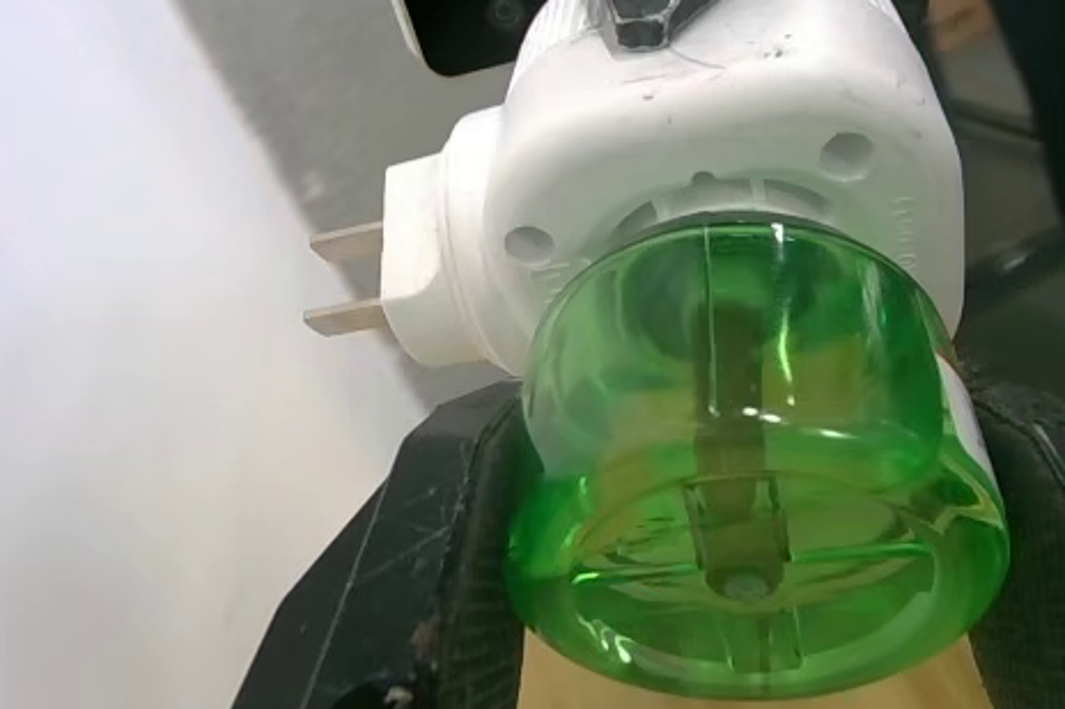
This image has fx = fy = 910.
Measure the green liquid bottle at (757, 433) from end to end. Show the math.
True size ≈ 4.3 cm
Edge pixels: (757, 216), (757, 696)
Size in the image = 696 - 216 = 480 px
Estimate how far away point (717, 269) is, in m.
0.078
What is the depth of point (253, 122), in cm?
56.0
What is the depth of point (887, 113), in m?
0.090
